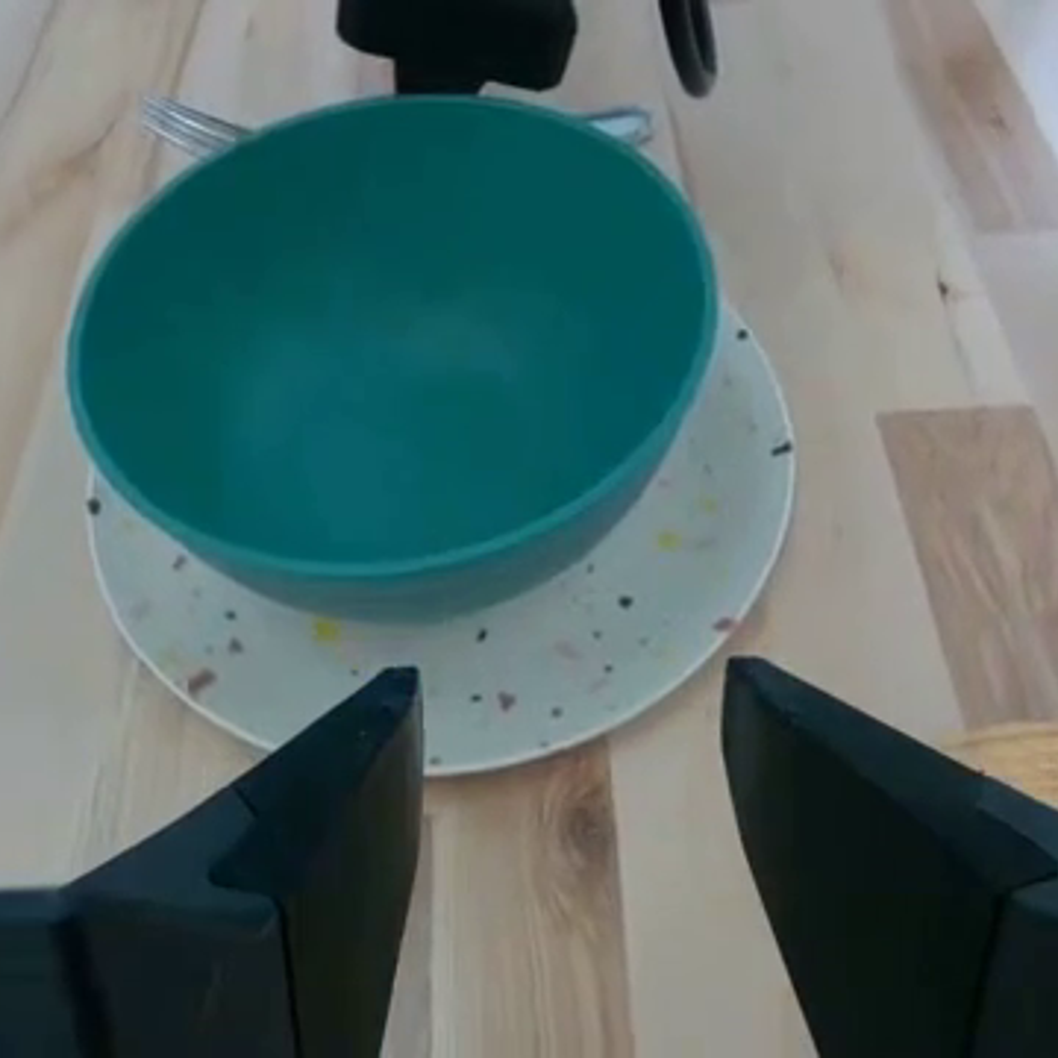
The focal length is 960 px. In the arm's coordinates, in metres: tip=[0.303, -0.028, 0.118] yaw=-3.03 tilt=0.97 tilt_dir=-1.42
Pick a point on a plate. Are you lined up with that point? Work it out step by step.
Plate: pixel (706, 574)
Going straight down, the gripper lands at: (559, 949)
Gap right in the image ≈ 0.043 m
Gap up in the image ≈ 0.090 m
Image right, in the arm's axes = (cos(yaw), sin(yaw)) = (cos(-3.03), sin(-3.03)) = (-0.994, -0.111)
Image up, in the arm's axes = (-sin(yaw), cos(yaw)) = (0.111, -0.994)
Move = gap right · image right + gap up · image up = 0.043 · (-0.994, -0.111) + 0.090 · (0.111, -0.994) = (-0.033, -0.094) m
New position = tip + move = (0.303, -0.028) + (-0.033, -0.094) = (0.270, -0.122) m
Distance to move = √((-0.033)² + (-0.094)²) = 0.100 m
Lined up (within 0.02 m)? 0.100 ≥ 0.02, so no
